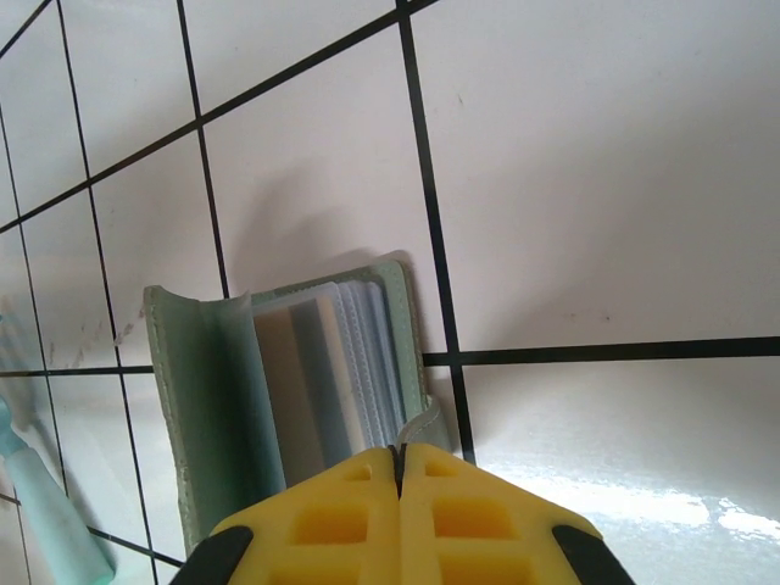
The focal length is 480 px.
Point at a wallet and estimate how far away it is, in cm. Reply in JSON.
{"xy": [285, 380], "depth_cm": 15.8}
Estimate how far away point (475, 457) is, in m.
0.138
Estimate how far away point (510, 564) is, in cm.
5.7
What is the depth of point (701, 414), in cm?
10.5
